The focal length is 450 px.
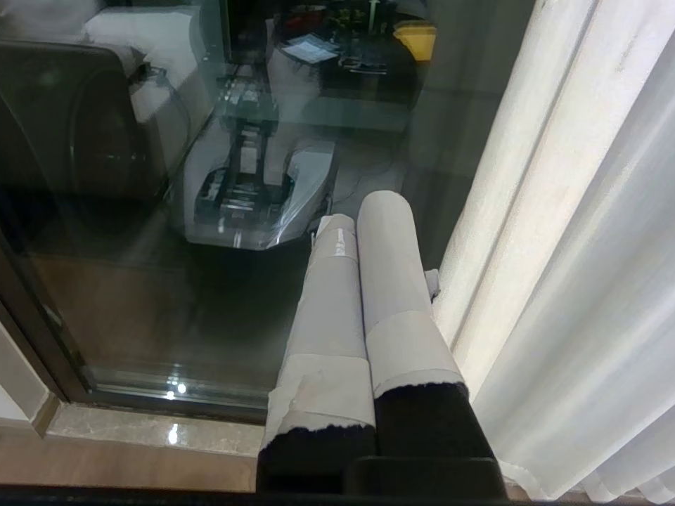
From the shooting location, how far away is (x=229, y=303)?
874 millimetres

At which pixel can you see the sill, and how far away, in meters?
(148,429), 1.140 meters

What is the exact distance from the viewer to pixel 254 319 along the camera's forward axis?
897mm

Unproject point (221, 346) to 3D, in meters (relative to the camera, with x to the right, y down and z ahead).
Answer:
(-0.256, 0.206, 0.979)

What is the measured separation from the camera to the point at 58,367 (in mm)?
1076

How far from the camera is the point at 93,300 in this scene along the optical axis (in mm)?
889

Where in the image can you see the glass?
[148,246]

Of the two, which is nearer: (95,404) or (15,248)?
(15,248)

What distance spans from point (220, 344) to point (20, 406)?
559 mm

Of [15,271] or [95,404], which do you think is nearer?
[15,271]

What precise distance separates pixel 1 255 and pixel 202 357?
0.448 meters

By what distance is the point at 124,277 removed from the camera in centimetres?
82.7

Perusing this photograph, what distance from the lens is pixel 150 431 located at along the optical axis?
3.731 ft

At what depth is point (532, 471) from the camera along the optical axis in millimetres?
1029

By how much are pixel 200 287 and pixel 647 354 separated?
73.2cm

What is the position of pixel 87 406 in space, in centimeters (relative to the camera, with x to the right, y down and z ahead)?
(-67.2, 41.4, 117.3)

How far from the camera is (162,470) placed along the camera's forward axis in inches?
42.29

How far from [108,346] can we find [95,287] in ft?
0.728
